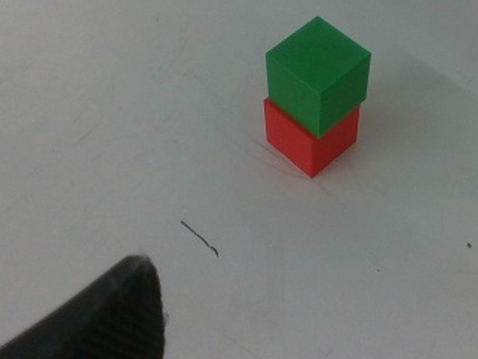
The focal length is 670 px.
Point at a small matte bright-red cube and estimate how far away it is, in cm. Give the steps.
Position in the image: (312, 152)
Edge pixels: (267, 136), (352, 143)
Size in pixels = sqrt((352 - 267)^2 + (143 - 136)^2) = 85 px
Actual size ≈ 6.5 cm
Depth = focal length * actual size / size in pixels = 670 * 6.5 / 85 = 51.2 cm
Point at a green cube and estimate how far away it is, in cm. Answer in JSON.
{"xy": [319, 64], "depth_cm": 43.4}
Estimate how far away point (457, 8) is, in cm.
60.7
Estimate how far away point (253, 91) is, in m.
0.55
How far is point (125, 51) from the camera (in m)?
0.57
